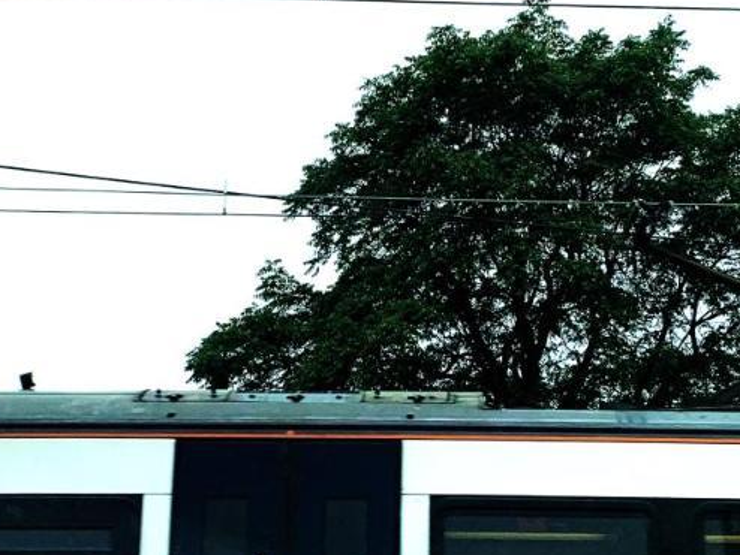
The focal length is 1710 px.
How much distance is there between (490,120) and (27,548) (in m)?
18.0

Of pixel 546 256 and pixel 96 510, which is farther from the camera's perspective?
pixel 546 256

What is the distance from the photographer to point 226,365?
88.7ft

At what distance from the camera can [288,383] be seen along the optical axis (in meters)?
26.2

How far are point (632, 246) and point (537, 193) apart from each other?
5.10 feet

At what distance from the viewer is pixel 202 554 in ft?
30.8

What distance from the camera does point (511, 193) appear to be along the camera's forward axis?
2476 cm

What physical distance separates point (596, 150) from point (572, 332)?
2.99m

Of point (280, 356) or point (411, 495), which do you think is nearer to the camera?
point (411, 495)

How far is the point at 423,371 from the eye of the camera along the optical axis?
977 inches

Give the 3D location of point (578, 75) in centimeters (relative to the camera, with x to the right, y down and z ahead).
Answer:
(314, -304, 2630)

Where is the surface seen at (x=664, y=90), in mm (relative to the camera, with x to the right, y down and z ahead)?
(4467, -2839, 26612)

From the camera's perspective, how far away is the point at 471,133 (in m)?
26.5

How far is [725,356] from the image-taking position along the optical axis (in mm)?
25441

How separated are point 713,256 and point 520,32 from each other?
15.0 feet

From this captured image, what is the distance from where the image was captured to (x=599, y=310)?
24.7 metres

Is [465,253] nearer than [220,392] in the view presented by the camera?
No

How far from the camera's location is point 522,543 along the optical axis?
9573mm

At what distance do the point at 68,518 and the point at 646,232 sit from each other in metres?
17.1

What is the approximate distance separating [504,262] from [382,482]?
602 inches

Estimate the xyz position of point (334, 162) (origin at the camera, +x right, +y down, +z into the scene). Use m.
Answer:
(-0.57, -1.83, 27.36)
